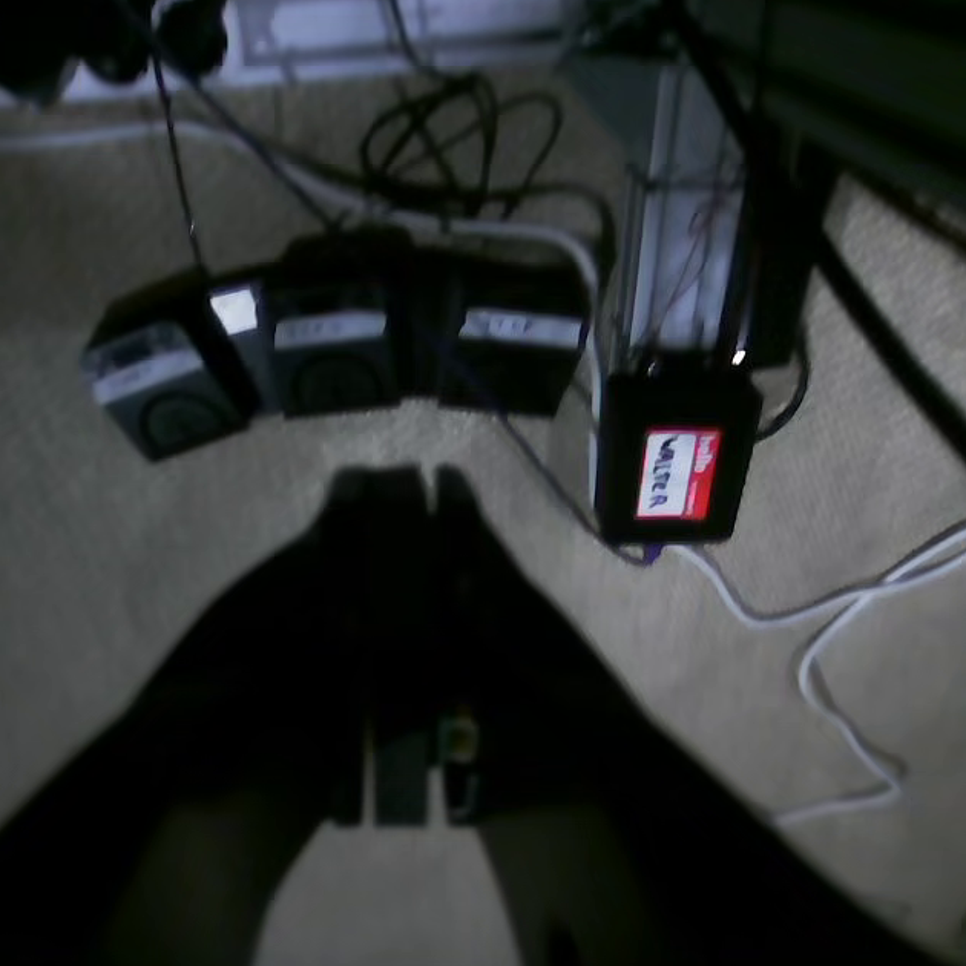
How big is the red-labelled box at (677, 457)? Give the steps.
Physical span ≈ 12.5 cm
Opposite edges: (673, 543), (682, 370)
Apparent span = sqrt((682 - 673)^2 + (543 - 370)^2) = 173 px
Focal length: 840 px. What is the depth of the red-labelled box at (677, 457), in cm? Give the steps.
Distance = focal length * physical span / apparent span = 840 * 12.5 / 173 = 60.7 cm
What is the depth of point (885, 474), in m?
0.69
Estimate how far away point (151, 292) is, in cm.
58.5
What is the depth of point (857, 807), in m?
0.97
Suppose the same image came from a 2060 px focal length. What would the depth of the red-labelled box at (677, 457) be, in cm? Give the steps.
Distance = focal length * physical span / apparent span = 2060 * 12.5 / 173 = 148.8 cm
